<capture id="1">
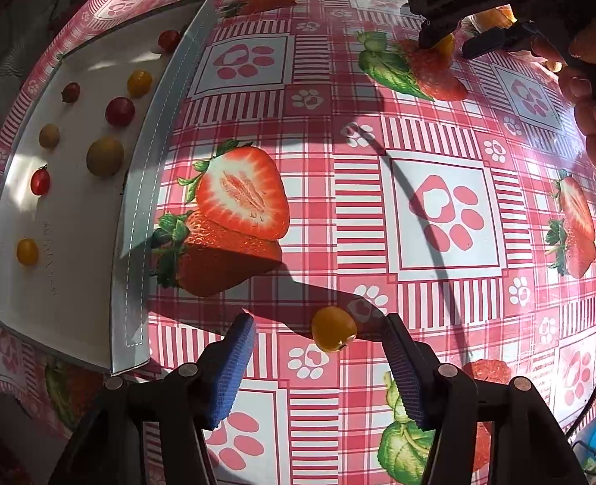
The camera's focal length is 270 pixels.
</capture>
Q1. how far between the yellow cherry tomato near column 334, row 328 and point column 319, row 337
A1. 0.8 centimetres

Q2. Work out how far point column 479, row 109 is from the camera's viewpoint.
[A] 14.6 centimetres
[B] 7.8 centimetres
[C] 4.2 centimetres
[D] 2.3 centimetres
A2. A

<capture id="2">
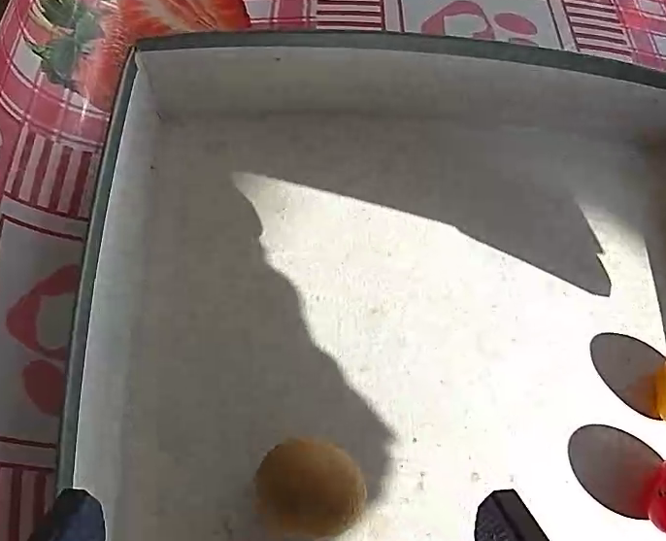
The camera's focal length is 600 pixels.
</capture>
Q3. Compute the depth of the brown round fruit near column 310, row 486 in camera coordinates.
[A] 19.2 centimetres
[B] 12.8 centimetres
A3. B

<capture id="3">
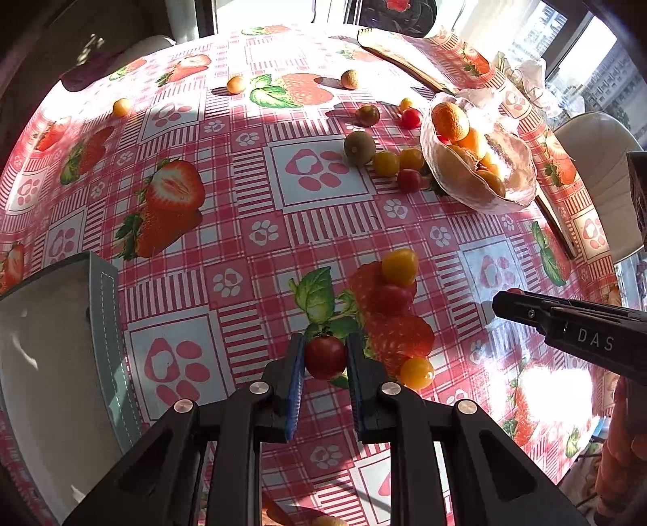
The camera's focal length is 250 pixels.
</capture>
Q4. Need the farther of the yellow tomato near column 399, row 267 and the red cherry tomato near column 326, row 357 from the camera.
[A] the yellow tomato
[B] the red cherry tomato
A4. A

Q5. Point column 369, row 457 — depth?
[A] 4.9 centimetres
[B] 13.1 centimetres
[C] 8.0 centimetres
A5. B

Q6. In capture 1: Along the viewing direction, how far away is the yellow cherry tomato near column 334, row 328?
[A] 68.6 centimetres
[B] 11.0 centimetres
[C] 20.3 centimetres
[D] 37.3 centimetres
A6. B

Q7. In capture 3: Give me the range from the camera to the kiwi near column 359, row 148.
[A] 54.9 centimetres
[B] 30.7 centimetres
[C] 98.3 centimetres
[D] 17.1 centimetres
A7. D

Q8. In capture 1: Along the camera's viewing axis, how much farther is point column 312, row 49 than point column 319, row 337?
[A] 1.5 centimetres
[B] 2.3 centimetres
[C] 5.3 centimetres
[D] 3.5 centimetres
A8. C

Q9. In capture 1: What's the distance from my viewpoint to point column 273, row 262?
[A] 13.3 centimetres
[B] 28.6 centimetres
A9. A

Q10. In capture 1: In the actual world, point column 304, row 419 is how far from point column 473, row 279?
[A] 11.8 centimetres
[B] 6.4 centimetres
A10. A

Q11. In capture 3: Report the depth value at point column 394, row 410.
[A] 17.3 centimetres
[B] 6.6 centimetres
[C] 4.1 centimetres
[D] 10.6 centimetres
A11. B

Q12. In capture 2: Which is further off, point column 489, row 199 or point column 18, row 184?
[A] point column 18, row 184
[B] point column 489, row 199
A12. B

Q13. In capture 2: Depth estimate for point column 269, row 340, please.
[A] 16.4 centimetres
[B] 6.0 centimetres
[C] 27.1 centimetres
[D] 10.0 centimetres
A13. A

